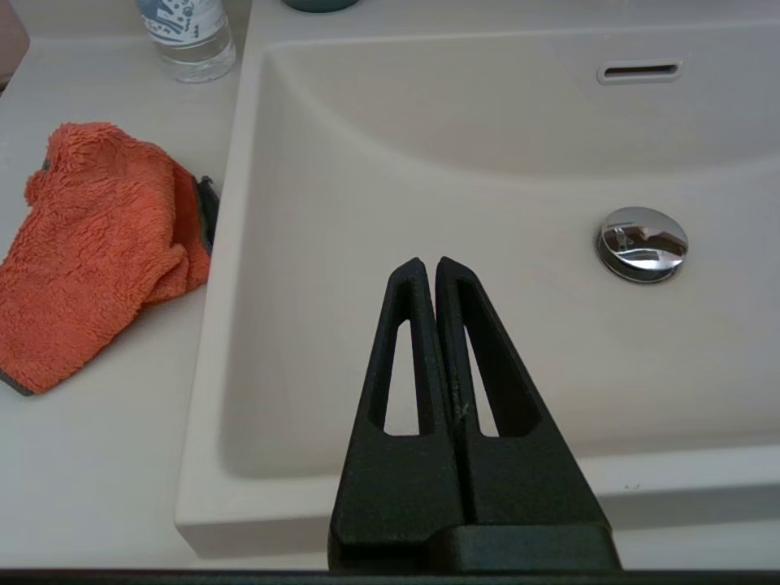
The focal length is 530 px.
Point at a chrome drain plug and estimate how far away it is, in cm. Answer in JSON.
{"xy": [642, 243], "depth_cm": 41.8}
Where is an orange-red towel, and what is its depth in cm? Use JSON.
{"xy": [87, 247], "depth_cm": 29.4}
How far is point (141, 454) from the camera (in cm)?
28.3
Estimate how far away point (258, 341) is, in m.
0.28
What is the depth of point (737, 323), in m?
0.38
